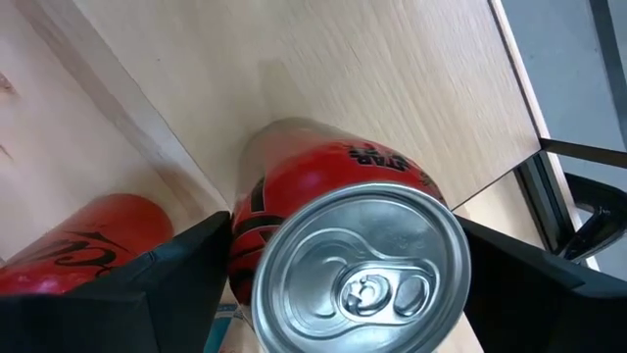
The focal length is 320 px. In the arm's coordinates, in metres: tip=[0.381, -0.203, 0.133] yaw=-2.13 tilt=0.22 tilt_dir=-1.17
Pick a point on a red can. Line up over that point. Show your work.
Red can: pixel (343, 245)
Going straight down, the gripper lands at: (342, 228)
Gap right in the picture ≈ -0.007 m
Gap up in the picture ≈ 0.007 m, ignoring height (the point only appears below the landing spot because of the viewpoint)
Picture right, in the arm's axes = (cos(yaw), sin(yaw)) = (cos(-2.13), sin(-2.13)) = (-0.531, -0.848)
Picture up, in the arm's axes = (-sin(yaw), cos(yaw)) = (0.848, -0.531)
Move = gap right × picture right + gap up × picture up = -0.007 × (-0.531, -0.848) + 0.007 × (0.848, -0.531) = (0.010, 0.002) m
New position = tip + move = (0.381, -0.203) + (0.010, 0.002) = (0.391, -0.201) m
Distance to move = √(0.010² + 0.002²) = 0.010 m
Lined up to begin with (within 0.02 m)? 0.010 < 0.02, so yes
